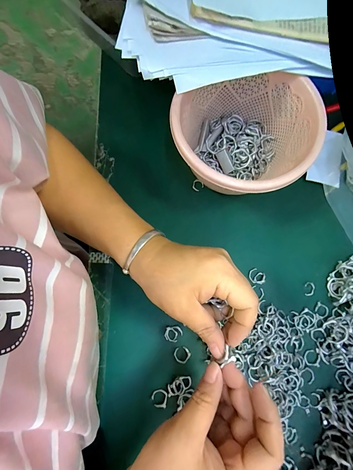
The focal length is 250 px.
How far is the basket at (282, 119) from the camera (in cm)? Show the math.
Edge pixels: (170, 129), (327, 129)
Actual size ≈ 17.8 cm
Size in the image = 327 − 170 = 157 px
Depth = focal length × actual size / size in the image = 250 × 17.8 / 157 = 28.3 cm
